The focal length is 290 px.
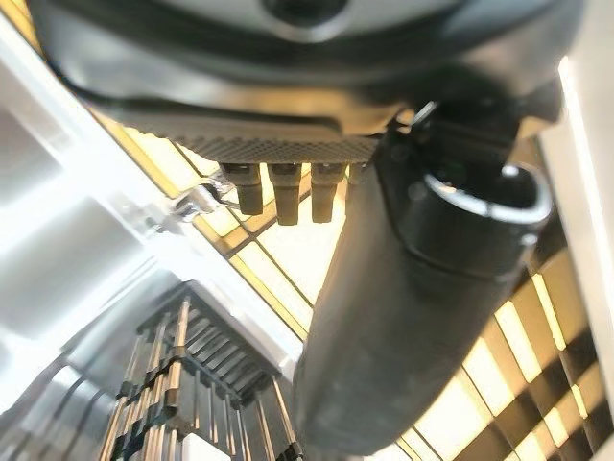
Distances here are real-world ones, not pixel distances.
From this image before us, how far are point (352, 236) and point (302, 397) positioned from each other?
5.6 centimetres

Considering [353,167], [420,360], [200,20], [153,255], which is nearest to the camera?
[200,20]

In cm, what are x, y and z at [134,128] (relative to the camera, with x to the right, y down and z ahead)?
(-3.8, -2.5, 6.2)

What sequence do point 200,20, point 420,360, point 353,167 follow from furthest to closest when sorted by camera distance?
point 353,167 > point 420,360 > point 200,20

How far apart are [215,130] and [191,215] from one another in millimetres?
390

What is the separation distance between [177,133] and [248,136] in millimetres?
16

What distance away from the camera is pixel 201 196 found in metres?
0.40

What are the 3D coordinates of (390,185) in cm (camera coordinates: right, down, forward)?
(1.4, -1.1, 5.4)

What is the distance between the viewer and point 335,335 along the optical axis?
74 millimetres

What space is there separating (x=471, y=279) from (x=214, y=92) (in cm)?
5.7

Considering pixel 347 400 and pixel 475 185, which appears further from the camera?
pixel 347 400

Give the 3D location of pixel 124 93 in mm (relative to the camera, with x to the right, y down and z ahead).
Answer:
(-34, -27, 52)

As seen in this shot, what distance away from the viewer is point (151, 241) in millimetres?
402

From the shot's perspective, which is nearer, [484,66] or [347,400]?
[484,66]

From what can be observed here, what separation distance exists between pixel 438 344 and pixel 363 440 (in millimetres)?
44

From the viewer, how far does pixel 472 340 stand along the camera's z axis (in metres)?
0.06

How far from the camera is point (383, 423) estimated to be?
0.08 meters

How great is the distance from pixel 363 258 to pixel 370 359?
0.084ft

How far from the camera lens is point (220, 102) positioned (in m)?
0.05

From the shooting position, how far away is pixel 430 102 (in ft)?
0.17

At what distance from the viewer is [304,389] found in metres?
0.09

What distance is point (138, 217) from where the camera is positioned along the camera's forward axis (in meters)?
0.39

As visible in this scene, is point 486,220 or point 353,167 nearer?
point 486,220
